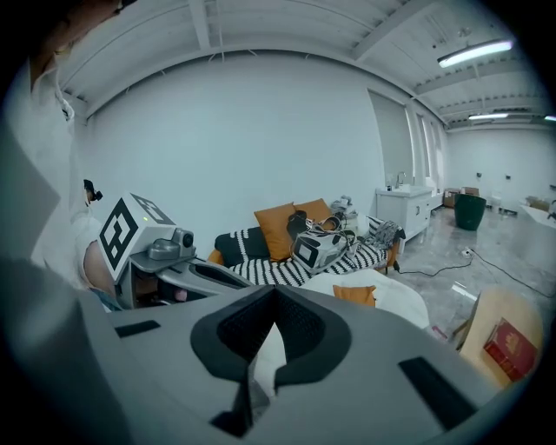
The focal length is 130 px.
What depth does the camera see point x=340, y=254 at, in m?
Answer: around 0.897 meters
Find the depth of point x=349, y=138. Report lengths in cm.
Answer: around 135.1 centimeters
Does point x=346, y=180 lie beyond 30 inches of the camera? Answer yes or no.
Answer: yes
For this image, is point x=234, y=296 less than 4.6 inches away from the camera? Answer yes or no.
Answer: yes
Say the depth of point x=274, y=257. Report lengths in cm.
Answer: around 115.9 centimeters
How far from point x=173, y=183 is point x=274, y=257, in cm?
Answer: around 123.7 centimeters
